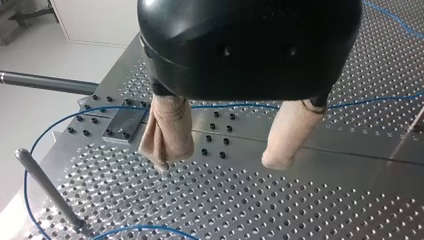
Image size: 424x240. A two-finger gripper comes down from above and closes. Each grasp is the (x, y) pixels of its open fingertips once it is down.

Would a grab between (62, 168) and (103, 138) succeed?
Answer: No

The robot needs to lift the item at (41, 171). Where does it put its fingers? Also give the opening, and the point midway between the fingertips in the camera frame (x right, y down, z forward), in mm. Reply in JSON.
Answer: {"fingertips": [[10, 187], [54, 153]], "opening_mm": 53, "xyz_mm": [-192, 43, 322]}

